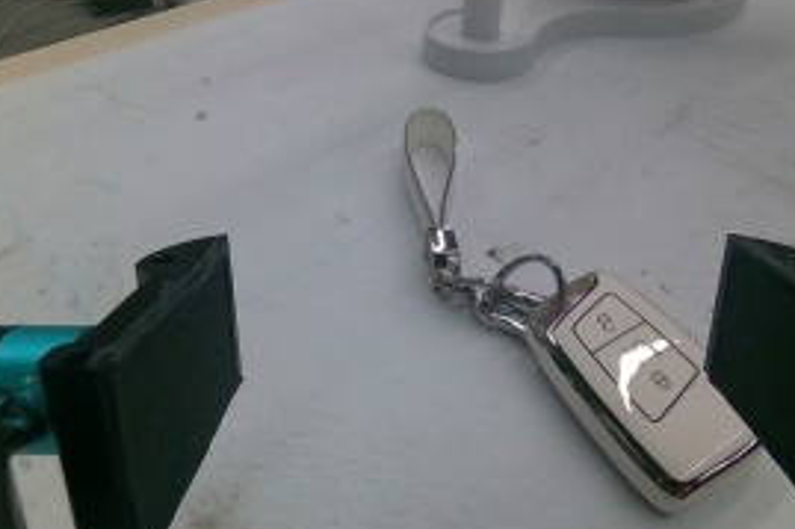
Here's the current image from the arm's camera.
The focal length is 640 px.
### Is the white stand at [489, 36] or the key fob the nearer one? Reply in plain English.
Closer: the key fob

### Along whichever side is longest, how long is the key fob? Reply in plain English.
6.2 cm or so.

